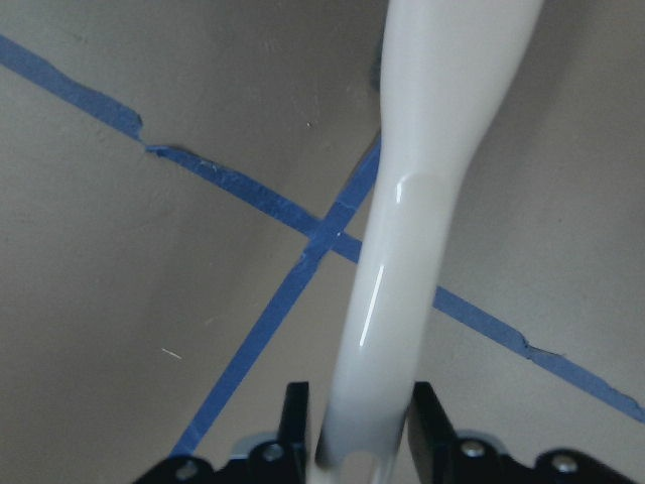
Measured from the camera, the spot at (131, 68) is 6.7 inches away.
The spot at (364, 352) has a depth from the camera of 5.3 inches.
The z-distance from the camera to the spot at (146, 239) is 7.7 inches.
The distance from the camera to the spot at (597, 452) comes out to 9.5 inches.
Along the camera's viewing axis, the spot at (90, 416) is 9.2 inches out.
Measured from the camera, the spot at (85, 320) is 8.4 inches away.
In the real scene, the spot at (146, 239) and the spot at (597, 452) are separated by 9.7 inches, point to point.
